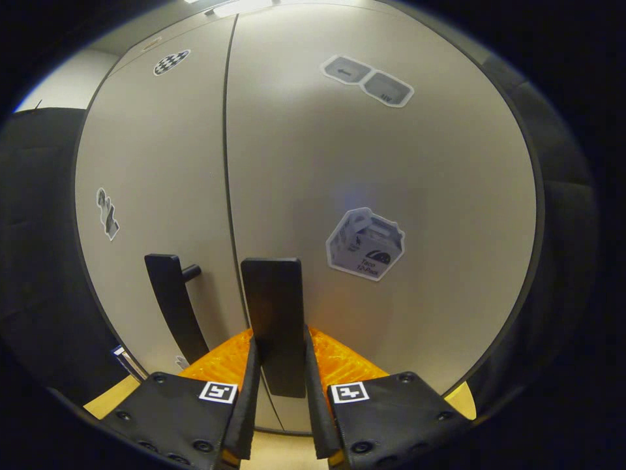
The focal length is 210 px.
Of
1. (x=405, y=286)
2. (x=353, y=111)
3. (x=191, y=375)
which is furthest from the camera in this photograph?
(x=405, y=286)

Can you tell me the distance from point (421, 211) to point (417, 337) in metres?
0.13

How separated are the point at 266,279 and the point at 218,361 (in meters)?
0.06

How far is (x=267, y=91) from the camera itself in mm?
112

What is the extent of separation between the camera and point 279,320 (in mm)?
109

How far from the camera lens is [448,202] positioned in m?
0.12

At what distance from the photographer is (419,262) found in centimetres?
13.4

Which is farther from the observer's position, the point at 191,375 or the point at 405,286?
the point at 405,286

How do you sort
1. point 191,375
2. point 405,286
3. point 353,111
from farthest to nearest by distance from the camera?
1. point 405,286
2. point 353,111
3. point 191,375

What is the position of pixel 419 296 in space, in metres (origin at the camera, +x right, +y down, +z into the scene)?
(0.084, 0.052, 0.141)

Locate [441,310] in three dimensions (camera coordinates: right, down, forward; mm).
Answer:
(110, 69, 143)

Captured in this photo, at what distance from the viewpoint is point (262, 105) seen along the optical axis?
116 millimetres

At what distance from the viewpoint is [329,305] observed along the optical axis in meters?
0.15

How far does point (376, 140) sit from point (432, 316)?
6.18 inches

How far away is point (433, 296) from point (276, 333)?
0.12m

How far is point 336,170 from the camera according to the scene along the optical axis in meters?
0.12

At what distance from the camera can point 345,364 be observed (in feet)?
0.28

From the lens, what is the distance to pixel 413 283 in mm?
139

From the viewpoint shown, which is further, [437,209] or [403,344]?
[403,344]

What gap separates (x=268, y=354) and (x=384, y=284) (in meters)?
0.10

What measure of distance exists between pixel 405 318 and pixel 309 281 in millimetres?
89

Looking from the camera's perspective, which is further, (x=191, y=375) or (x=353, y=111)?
(x=353, y=111)

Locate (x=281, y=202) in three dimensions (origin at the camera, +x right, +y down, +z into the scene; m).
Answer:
(-0.020, -0.025, 0.135)
